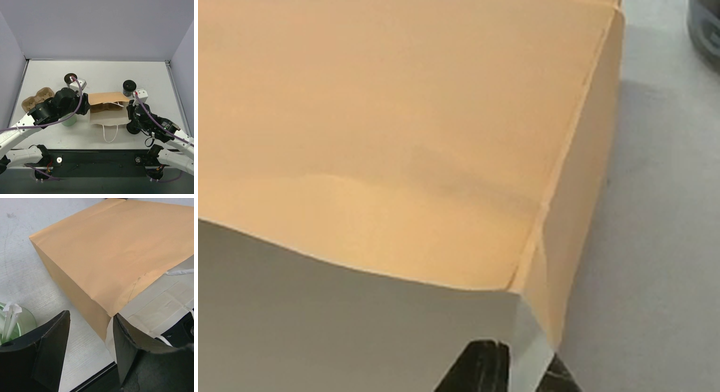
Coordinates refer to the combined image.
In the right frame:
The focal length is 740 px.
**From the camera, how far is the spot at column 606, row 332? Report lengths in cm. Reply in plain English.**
The distance from the camera to the spot at column 606, row 332 comes out to 34.7 centimetres.

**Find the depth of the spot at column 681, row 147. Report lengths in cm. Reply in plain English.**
The distance from the camera to the spot at column 681, row 147 is 37.4 centimetres.

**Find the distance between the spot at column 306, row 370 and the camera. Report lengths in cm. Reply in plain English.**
The scene depth at the spot at column 306, row 370 is 33.4 centimetres.

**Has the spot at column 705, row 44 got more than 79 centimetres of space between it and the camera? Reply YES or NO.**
NO

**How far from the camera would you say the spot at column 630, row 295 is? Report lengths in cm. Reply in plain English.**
The camera sees the spot at column 630, row 295 at a depth of 35.1 centimetres.

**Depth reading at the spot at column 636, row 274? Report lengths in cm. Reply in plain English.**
The spot at column 636, row 274 sits 35.5 centimetres from the camera.

